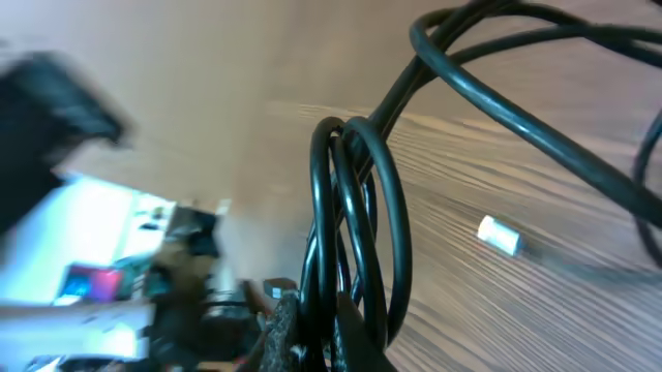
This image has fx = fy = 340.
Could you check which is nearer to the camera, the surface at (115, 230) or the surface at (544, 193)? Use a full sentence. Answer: Comparing the surface at (115, 230) and the surface at (544, 193), the smaller distance from the camera belongs to the surface at (544, 193).
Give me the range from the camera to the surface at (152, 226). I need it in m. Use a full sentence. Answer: The range from the camera to the surface at (152, 226) is 3.75 meters.
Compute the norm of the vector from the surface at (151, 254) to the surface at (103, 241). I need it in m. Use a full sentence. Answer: The direct distance between the surface at (151, 254) and the surface at (103, 241) works out to 0.51 meters.
